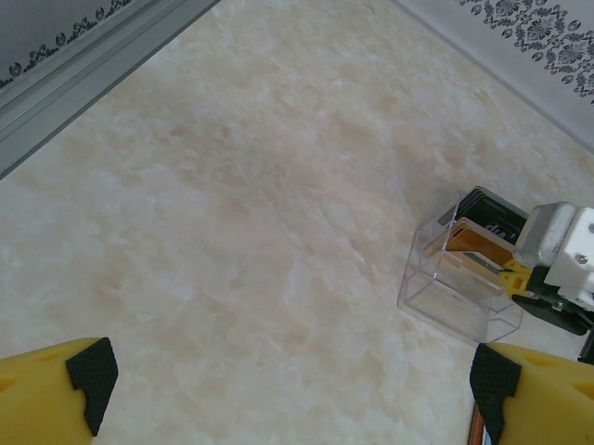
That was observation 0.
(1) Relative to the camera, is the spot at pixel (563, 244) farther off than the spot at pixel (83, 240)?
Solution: no
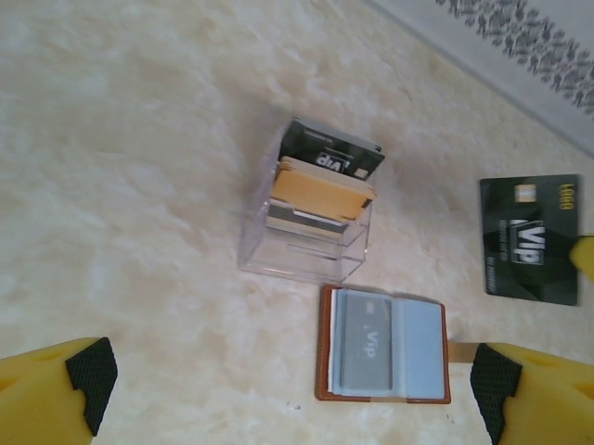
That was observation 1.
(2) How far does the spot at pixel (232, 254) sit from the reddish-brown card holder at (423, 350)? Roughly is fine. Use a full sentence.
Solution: The 3D distance between the reddish-brown card holder at (423, 350) and the spot at pixel (232, 254) comes to 219 millimetres.
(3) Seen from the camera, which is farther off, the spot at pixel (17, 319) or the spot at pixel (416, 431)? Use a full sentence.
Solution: Of the two, the spot at pixel (17, 319) and the spot at pixel (416, 431), the farther is the spot at pixel (416, 431).
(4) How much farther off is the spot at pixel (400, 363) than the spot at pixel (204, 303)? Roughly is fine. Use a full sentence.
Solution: The spot at pixel (400, 363) is more remote from the camera than the spot at pixel (204, 303) by 51 millimetres.
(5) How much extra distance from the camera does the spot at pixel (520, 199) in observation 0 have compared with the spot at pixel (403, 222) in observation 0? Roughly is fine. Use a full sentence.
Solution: How much farther the spot at pixel (520, 199) in observation 0 is than the spot at pixel (403, 222) in observation 0 from the camera: 79 millimetres.
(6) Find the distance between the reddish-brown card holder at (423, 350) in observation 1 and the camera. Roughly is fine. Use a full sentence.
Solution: Along the camera's viewing axis, the reddish-brown card holder at (423, 350) in observation 1 is 373 millimetres out.
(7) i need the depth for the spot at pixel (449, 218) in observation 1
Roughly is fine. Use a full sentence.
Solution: The spot at pixel (449, 218) in observation 1 appears at a camera distance of 466 millimetres.
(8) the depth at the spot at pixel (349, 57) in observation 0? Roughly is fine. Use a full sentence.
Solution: The distance between the lens and the spot at pixel (349, 57) in observation 0 is 474 millimetres.
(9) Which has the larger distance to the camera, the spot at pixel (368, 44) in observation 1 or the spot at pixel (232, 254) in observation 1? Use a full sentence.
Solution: Between the spot at pixel (232, 254) in observation 1 and the spot at pixel (368, 44) in observation 1, the one that lies farther from the camera is the spot at pixel (368, 44) in observation 1.
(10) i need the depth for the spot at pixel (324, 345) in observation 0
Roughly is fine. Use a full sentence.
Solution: Measured from the camera, the spot at pixel (324, 345) in observation 0 is 323 millimetres away.
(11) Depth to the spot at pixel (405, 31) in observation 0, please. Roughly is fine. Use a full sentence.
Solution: Relative to the camera, the spot at pixel (405, 31) in observation 0 sits at a depth of 536 millimetres.
